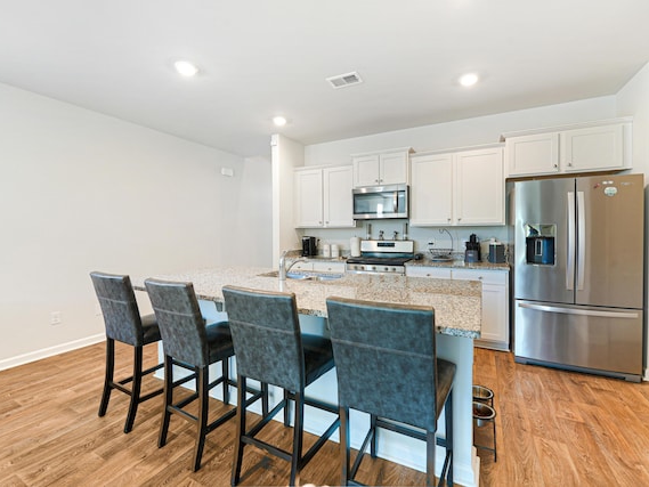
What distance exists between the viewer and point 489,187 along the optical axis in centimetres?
357

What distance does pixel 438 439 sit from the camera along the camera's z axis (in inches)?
63.5

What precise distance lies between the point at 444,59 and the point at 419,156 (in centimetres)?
145

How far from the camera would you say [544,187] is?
9.61 ft

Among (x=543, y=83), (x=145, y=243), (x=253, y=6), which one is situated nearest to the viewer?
(x=253, y=6)

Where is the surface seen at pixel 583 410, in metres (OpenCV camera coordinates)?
(1.85, 1.19, 2.28)

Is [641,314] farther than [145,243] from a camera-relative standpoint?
No

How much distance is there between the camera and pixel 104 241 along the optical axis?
372cm

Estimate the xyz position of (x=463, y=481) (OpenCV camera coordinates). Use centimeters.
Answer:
(69, 119, 159)

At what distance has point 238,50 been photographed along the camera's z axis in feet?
7.90

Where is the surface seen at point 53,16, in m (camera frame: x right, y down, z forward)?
(-1.74, -1.45, 2.02)

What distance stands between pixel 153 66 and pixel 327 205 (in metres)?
2.58

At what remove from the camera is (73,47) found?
2342 mm

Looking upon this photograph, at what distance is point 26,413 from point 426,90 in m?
4.22

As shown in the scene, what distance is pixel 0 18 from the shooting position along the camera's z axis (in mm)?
2038

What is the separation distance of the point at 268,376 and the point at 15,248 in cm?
315

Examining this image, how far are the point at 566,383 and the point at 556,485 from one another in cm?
138

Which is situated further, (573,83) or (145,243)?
(145,243)

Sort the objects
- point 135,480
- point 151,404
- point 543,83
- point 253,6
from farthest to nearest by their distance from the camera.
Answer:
point 543,83 > point 151,404 > point 253,6 > point 135,480

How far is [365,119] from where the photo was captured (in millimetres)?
3884

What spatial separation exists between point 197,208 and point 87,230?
1546 millimetres

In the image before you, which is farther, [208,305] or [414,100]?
[414,100]

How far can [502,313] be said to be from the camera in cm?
331
